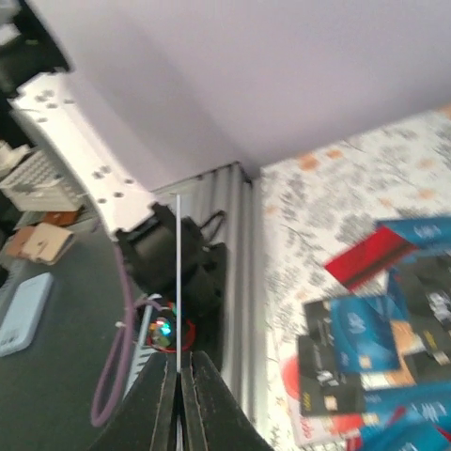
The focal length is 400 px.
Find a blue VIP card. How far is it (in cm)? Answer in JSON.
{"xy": [366, 354], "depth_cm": 36.6}
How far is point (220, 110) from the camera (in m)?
0.66
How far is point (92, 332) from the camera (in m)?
0.57
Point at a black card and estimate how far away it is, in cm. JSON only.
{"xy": [439, 279], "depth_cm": 38.2}
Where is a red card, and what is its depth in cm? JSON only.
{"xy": [383, 248], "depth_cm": 44.3}
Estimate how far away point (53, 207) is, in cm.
89.2
